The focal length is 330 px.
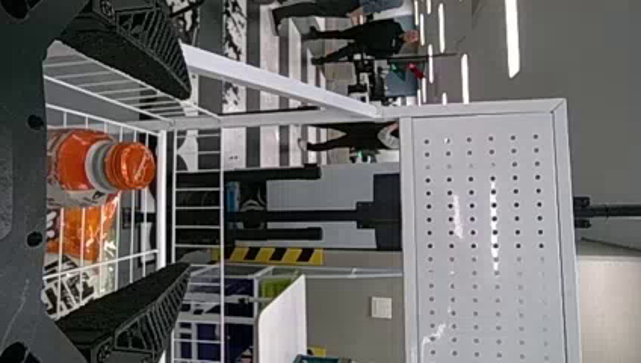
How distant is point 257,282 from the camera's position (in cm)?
185.9

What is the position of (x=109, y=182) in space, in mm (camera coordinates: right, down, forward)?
(-160, 2, 247)

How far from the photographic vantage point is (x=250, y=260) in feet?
7.234

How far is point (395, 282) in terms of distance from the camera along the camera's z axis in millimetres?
2037

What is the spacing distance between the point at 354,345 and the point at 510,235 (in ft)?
6.435

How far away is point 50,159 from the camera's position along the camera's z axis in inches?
9.36

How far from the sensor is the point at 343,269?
206.6cm

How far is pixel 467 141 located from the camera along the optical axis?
1.309 feet

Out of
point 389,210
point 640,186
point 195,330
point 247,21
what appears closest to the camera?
point 389,210

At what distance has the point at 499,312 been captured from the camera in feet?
1.258

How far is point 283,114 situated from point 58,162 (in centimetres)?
26.7

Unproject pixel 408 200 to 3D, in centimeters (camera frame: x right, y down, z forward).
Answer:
(10.9, 2.5, 40.5)

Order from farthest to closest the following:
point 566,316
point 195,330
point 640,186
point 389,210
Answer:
point 640,186 → point 195,330 → point 389,210 → point 566,316

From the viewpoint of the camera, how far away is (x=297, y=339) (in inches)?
59.86

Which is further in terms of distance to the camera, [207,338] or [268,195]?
[268,195]

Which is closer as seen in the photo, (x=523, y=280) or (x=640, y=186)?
(x=523, y=280)

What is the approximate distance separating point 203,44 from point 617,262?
2.827 metres

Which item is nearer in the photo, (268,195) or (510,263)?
(510,263)

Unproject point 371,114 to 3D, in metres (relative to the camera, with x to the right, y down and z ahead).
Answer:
(0.063, -0.082, 0.407)

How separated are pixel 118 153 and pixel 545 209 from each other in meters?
0.440

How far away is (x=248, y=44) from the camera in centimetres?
302.5

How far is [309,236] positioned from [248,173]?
1.532ft

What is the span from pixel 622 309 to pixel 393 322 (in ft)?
4.039
